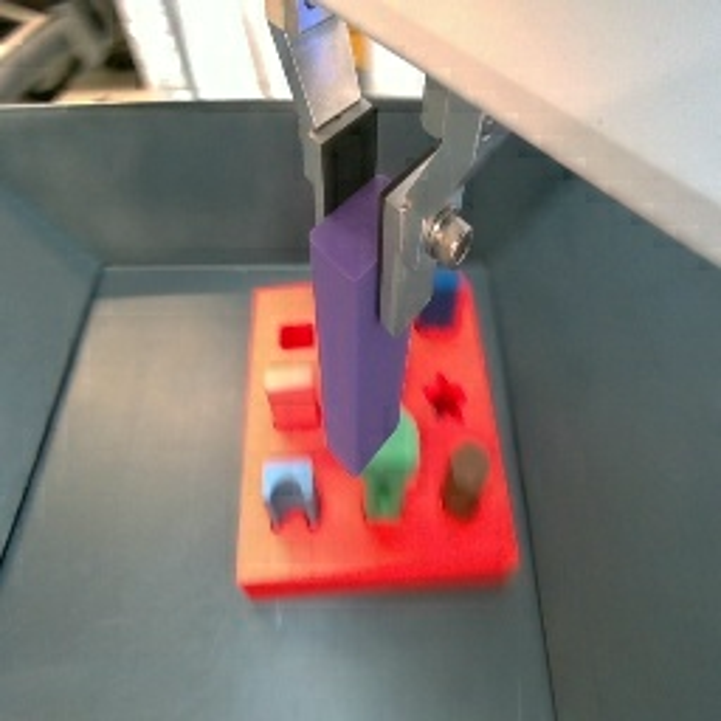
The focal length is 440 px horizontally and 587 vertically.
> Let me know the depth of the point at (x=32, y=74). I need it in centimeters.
115.4 cm from the camera.
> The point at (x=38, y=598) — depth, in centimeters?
Depth: 39.7 cm.
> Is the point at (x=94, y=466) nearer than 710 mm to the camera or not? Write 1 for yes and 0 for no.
1
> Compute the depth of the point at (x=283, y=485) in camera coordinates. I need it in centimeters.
The point at (x=283, y=485) sits about 34.2 cm away.
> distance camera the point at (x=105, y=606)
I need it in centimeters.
39.3 cm, roughly.
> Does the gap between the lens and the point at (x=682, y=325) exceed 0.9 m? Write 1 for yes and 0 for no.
0
